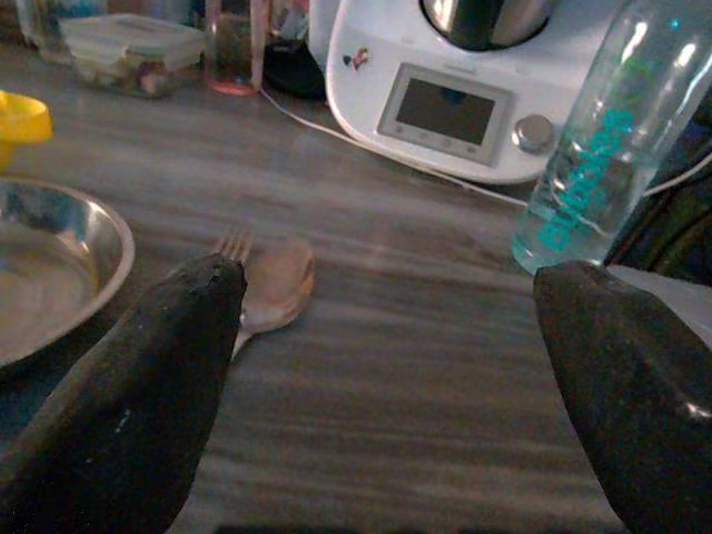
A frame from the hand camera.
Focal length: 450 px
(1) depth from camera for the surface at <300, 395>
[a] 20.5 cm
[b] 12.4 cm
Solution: a
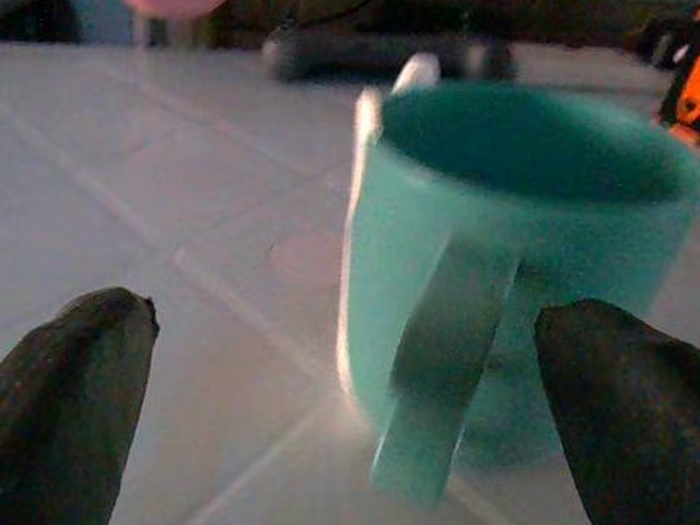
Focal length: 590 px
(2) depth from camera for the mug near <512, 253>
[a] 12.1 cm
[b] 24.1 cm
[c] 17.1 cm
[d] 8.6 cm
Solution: a
